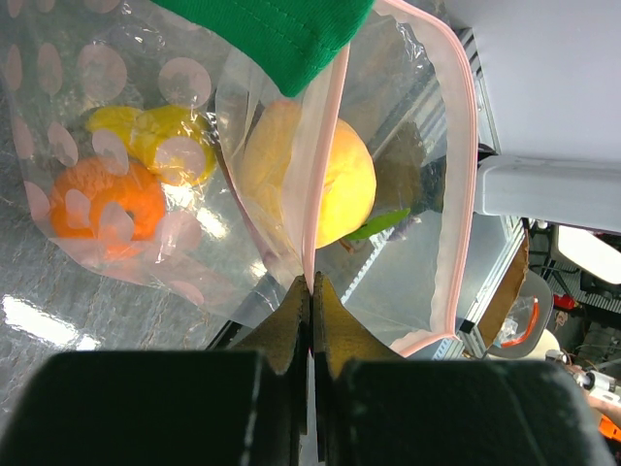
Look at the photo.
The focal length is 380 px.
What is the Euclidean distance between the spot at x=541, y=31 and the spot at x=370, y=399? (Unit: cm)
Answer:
Best guess: 69.1 centimetres.
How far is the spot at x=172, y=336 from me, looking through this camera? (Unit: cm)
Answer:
37.7 centimetres, roughly.
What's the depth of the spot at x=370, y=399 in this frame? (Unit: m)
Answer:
Looks like 0.032 metres.
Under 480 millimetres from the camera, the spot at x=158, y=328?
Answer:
yes
